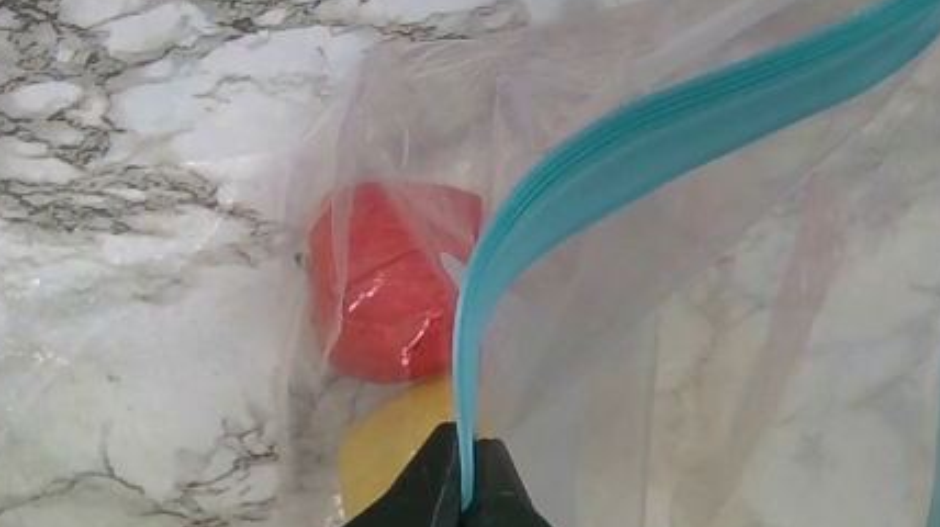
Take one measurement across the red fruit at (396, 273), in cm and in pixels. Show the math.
Actual span ≈ 6.5 cm
Opposite edges: (396, 183), (396, 380)
Span in pixels = 380 − 183 = 197 px
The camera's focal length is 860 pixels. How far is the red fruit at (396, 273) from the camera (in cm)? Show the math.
Depth = focal length × actual span / span in pixels = 860 × 6.5 / 197 = 28.4 cm
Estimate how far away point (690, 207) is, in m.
0.33
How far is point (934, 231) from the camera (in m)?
0.36
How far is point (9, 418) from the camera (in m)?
0.29
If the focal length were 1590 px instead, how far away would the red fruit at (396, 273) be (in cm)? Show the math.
Depth = focal length × actual span / span in pixels = 1590 × 6.5 / 197 = 52.5 cm
